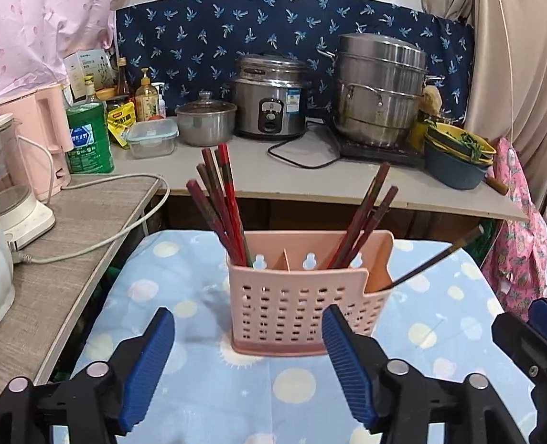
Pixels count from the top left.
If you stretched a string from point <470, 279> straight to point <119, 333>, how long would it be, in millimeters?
About 610mm.
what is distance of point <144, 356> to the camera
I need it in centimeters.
Close to 8cm.
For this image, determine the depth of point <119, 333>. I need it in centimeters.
34cm.
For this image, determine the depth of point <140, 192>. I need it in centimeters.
54cm, roughly.
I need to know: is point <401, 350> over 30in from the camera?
No.
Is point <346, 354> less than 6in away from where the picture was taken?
Yes.
